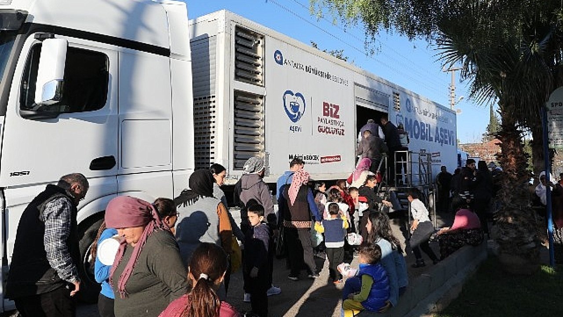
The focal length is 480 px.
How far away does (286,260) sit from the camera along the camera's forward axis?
7.55m

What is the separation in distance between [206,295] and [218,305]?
72 mm

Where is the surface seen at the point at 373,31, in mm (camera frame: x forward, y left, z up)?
(8141, -1565, 2165)

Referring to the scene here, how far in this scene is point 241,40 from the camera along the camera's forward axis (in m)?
6.67

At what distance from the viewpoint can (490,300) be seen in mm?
5621

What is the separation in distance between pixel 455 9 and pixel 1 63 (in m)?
5.94

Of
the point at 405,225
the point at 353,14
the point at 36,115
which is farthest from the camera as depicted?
the point at 405,225

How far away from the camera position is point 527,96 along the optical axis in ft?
23.2

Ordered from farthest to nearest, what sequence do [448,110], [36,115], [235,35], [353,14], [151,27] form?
[448,110] > [353,14] > [235,35] > [151,27] > [36,115]

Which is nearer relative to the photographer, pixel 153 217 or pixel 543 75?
pixel 153 217

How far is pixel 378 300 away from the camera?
13.5 feet

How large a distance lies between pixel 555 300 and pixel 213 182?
14.3ft

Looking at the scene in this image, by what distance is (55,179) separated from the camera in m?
4.44

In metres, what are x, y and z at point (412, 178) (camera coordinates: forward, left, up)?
(12.91, -3.54, -0.53)

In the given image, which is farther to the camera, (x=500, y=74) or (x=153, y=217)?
(x=500, y=74)

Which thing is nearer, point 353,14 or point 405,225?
point 353,14

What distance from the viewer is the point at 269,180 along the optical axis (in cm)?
720

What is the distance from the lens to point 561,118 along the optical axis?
6.84 metres

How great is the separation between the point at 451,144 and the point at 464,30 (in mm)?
14030

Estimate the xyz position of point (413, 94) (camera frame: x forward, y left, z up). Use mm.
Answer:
(14352, -3963, 1912)

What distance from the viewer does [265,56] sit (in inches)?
281

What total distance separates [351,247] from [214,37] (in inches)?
160

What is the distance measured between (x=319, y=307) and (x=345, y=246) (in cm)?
244
